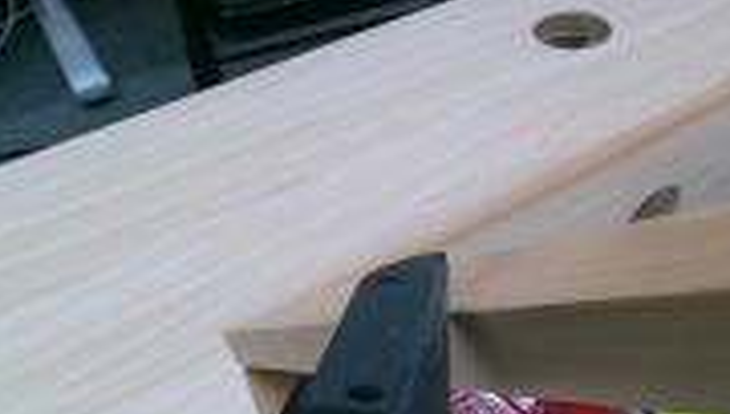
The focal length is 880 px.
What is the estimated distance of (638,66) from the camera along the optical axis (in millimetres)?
515

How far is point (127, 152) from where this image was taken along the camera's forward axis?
0.51 metres

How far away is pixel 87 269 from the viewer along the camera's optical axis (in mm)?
433

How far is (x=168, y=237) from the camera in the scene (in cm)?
44.3

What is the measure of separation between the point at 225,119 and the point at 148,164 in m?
0.05

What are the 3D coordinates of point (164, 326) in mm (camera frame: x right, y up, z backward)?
(-84, -52, -395)

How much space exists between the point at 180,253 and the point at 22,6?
6.115 feet

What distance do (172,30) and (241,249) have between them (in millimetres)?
1704

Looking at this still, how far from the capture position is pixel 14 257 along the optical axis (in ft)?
1.47

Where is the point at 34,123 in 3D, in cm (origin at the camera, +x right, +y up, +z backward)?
(-60.4, 15.0, -180.8)

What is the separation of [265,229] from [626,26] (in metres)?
0.28

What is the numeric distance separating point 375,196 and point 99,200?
0.14 metres

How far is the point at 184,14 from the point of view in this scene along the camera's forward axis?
1.21 meters

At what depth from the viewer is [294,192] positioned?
18.12 inches

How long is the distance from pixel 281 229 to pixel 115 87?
1531 millimetres

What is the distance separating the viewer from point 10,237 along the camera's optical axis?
1.506 ft

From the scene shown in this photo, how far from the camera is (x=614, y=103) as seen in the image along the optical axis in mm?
488

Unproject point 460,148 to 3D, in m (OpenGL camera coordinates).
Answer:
(0.052, 0.031, -0.473)
